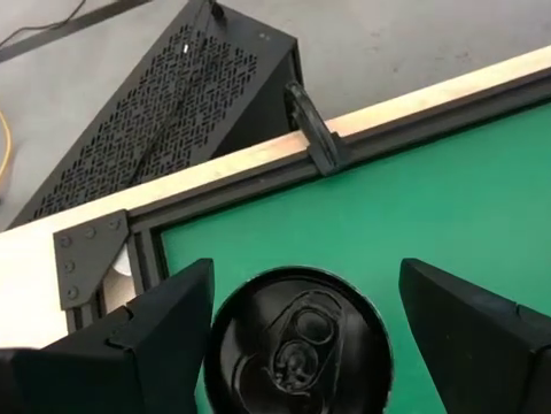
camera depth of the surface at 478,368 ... 72 millimeters
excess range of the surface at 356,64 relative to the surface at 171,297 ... 874 millimeters
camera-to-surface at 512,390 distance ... 63 millimeters
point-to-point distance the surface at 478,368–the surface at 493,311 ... 12 millimeters
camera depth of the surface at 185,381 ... 81 millimeters
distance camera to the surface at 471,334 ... 74 millimeters
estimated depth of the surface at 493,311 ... 72 millimeters
